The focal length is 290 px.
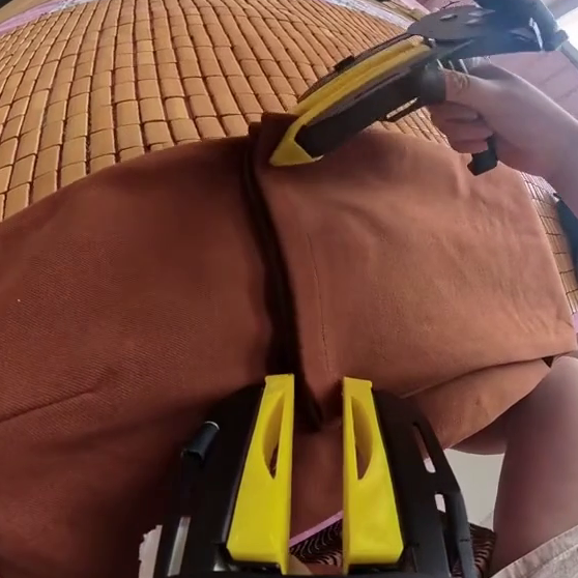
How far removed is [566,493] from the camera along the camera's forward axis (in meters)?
0.181

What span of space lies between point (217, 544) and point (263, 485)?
21mm

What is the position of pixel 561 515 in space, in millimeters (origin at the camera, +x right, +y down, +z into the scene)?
(314, 232, 165)

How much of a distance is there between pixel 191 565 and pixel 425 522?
0.058 metres

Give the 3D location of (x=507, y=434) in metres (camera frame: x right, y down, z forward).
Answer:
(0.348, 0.210, 0.339)

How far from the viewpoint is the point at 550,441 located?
245 mm

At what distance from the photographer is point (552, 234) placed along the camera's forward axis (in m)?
0.478

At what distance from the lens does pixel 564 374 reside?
0.307m

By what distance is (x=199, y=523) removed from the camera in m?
0.054

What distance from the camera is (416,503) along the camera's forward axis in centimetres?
5.5

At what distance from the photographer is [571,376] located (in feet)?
0.973

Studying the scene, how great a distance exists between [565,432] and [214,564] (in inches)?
17.28

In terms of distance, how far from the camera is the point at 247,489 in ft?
0.211

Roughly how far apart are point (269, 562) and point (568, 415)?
0.443 metres

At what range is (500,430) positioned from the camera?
36.1 centimetres

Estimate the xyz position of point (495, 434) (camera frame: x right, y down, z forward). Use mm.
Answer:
(356, 228, 375)
